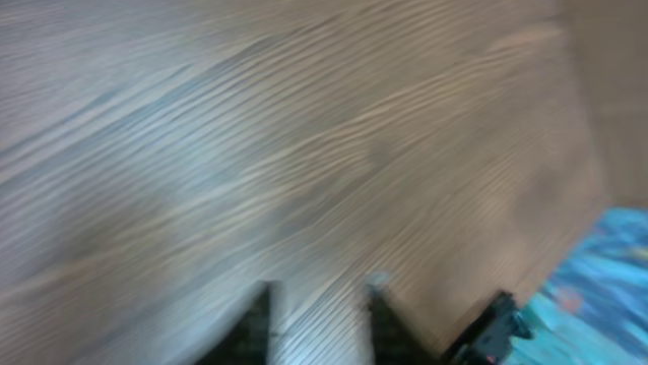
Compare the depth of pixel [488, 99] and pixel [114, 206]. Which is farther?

pixel [488, 99]

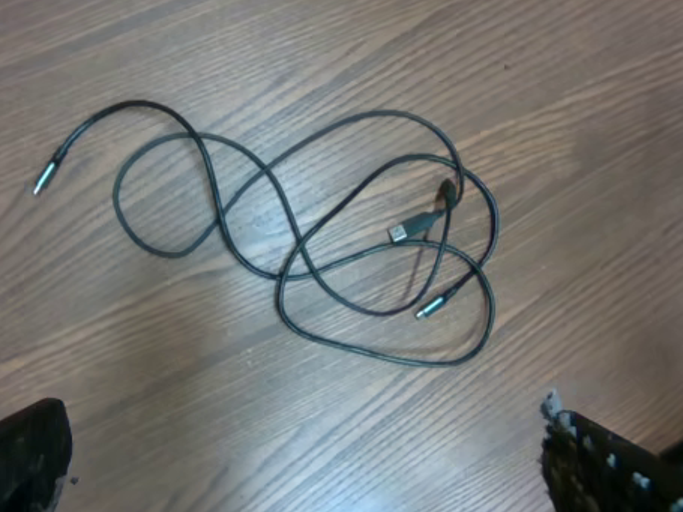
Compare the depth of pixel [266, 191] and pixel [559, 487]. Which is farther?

pixel [266, 191]

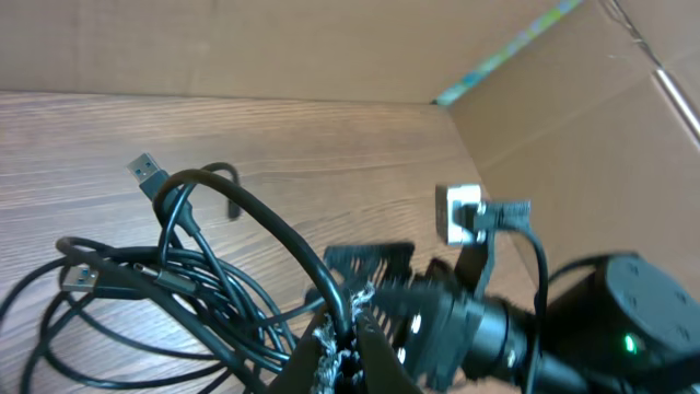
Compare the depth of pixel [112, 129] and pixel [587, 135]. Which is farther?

pixel [587, 135]

